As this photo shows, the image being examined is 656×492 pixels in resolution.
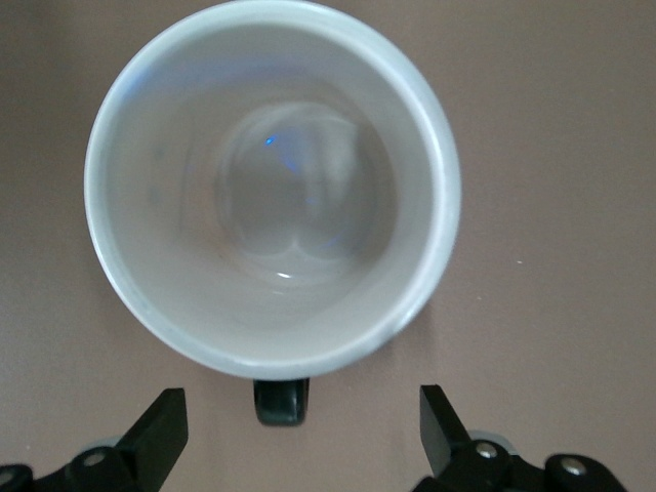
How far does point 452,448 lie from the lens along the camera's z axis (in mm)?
112

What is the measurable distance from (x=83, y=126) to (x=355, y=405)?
185 mm

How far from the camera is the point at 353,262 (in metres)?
0.189

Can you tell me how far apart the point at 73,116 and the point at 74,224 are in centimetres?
5.0

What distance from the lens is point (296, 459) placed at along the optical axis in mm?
203

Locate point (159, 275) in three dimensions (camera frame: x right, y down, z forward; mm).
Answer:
(-50, 8, 116)

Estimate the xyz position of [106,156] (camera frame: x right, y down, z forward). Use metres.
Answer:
(-0.058, -0.023, 0.101)

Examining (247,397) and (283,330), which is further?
(247,397)

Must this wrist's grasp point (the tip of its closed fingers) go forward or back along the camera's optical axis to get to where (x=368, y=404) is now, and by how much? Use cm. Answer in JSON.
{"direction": "forward", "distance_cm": 3.5}

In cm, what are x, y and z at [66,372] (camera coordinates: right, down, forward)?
(-13.2, 6.2, 19.6)

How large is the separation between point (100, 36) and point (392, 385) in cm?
21.2

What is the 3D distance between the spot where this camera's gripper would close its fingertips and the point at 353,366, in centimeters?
3.9

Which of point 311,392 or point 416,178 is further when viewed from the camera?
point 311,392

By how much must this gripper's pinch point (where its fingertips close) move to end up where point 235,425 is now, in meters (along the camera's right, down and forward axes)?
(-0.037, 0.031, 0.036)

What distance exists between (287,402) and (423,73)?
0.149 metres

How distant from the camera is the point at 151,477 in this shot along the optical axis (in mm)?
118

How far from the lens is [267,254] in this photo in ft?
0.617

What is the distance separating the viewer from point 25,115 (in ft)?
0.588

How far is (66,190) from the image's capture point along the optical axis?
0.603ft

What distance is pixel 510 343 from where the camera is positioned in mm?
195

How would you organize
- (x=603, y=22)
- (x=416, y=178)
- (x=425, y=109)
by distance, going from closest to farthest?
(x=425, y=109) → (x=416, y=178) → (x=603, y=22)

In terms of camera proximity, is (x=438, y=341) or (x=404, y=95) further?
(x=438, y=341)

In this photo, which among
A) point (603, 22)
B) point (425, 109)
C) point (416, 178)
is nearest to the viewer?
point (425, 109)

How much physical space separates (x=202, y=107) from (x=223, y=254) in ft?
0.234

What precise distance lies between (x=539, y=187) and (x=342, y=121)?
0.319ft

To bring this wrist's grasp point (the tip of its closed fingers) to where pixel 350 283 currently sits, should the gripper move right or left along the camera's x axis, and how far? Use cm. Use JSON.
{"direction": "right", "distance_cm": 2.0}

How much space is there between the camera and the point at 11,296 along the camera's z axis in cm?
19.0
